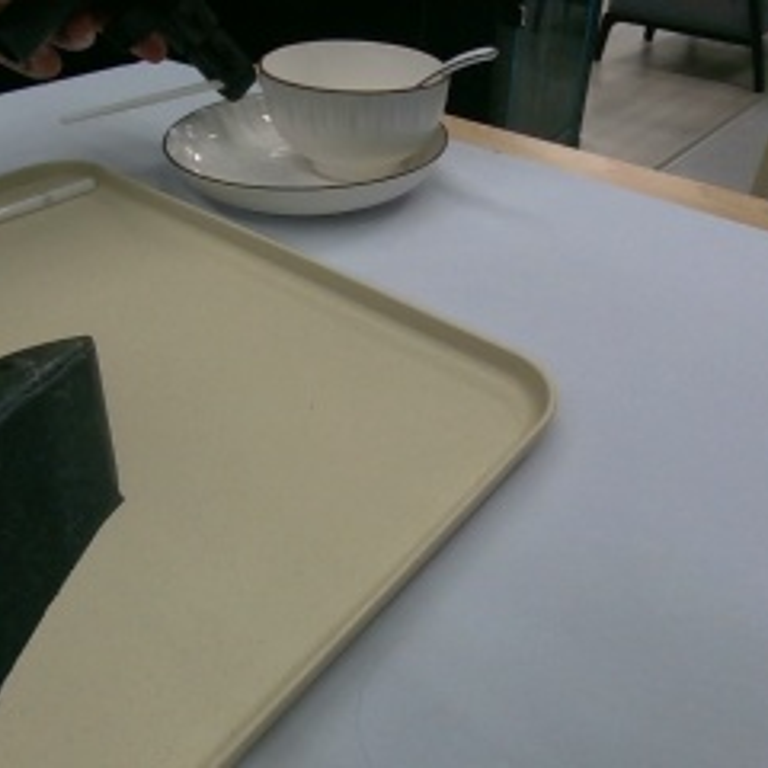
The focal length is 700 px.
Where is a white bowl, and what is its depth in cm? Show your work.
Location: (356, 116)
Opposite edges: (270, 112), (443, 112)
Size in the image = 443 - 270 = 173 px
Real size ~ 10.3 cm
Depth = focal length * real size / size in the image = 700 * 10.3 / 173 = 41.7 cm
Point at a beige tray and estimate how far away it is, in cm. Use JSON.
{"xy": [328, 420], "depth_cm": 27.9}
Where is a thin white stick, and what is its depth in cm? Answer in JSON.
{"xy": [17, 209], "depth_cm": 40.9}
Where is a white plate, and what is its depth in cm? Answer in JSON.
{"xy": [228, 152], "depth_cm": 47.9}
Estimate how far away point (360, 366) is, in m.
0.30
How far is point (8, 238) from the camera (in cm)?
39.0
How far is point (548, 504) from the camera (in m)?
0.25
